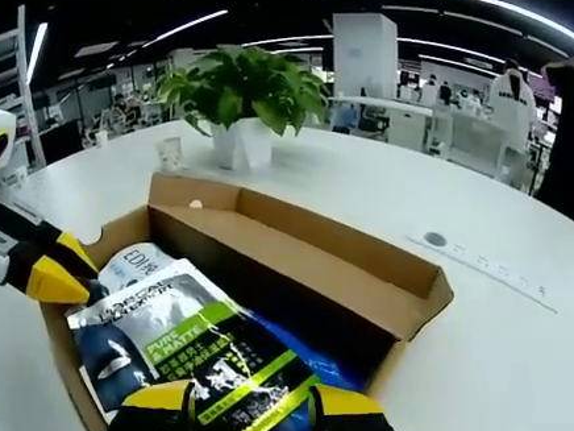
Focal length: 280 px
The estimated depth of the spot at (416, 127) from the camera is 2.713 metres.
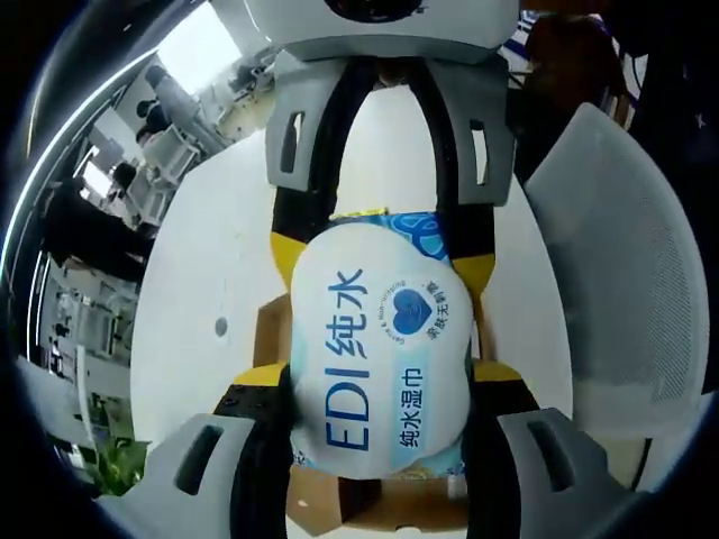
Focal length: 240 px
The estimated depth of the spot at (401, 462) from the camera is 0.065 metres.
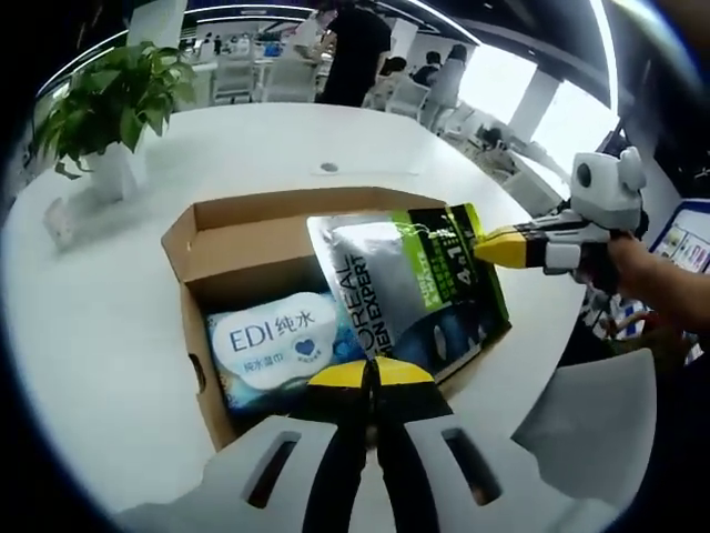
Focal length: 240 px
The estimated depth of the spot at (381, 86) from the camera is 2.303 metres.
